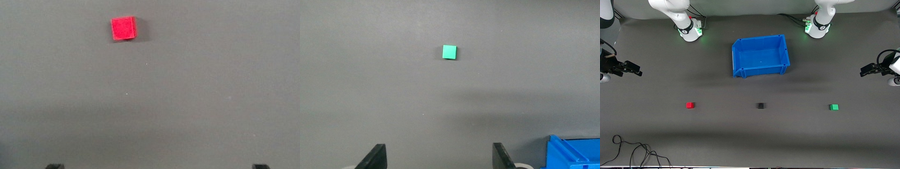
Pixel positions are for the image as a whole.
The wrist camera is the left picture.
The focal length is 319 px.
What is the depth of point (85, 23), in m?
0.58
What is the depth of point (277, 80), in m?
0.58
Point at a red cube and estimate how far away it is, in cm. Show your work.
Location: (124, 28)
Opposite edges: (112, 30), (136, 27)
Span in the image = sqrt((136 - 112)^2 + (30 - 27)^2) = 24 px
Real span: about 4.3 cm
Depth = focal length * real span / span in the image = 319 * 4.3 / 24 = 57.2 cm
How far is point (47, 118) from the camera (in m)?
0.60
